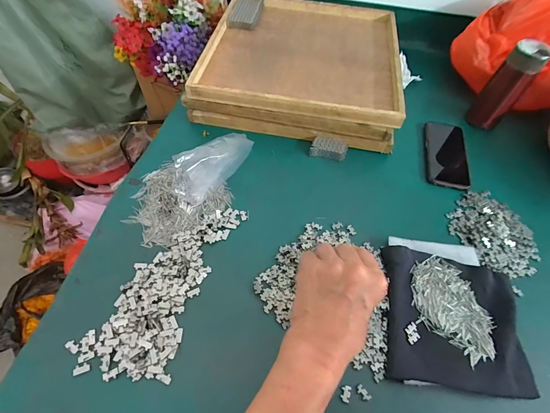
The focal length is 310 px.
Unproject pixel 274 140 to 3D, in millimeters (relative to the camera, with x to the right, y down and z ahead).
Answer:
(0, -128, 595)

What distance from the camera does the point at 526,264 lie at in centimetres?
46.9

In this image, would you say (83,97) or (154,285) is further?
(83,97)

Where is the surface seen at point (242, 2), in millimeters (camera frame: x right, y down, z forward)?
(-77, -477, 721)

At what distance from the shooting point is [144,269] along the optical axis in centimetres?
43.9

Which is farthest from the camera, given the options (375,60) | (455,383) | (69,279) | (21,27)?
(21,27)

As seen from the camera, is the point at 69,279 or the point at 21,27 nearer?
the point at 69,279

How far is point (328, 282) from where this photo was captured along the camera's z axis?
276mm

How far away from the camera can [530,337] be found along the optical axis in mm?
409

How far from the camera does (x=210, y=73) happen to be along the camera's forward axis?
2.006 ft

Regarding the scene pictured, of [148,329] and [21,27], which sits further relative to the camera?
[21,27]

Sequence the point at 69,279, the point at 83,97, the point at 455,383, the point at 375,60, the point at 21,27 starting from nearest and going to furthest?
the point at 455,383
the point at 69,279
the point at 375,60
the point at 21,27
the point at 83,97

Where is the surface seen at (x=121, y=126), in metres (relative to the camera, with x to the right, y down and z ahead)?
(-0.508, -0.263, 1.019)

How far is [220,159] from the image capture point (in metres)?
0.522

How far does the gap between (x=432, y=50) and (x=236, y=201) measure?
614 mm

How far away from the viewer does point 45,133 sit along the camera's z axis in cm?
94.0

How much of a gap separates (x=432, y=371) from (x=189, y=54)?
0.753 metres

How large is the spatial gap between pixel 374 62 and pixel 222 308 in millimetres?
576

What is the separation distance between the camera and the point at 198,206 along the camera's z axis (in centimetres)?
49.6

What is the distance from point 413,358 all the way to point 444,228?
228 mm

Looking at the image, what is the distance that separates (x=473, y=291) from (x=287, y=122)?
404 mm

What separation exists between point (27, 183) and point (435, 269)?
4.598 ft

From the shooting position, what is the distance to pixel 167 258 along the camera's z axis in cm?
44.1
